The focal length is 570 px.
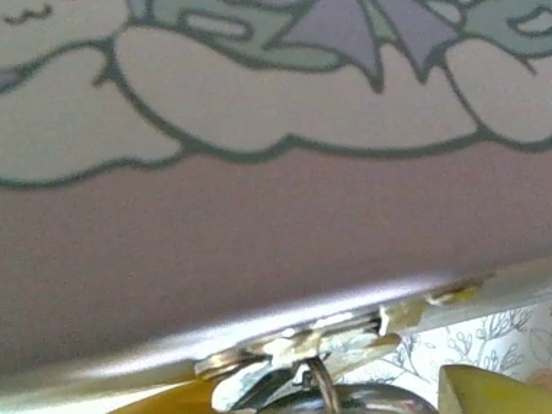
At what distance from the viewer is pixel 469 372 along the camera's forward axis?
8.4cm

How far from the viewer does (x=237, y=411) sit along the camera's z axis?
7.8 centimetres

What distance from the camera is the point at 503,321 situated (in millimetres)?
256

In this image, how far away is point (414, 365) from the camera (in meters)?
0.236

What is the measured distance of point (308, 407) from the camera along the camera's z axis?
76 mm

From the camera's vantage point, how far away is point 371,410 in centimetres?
7.9
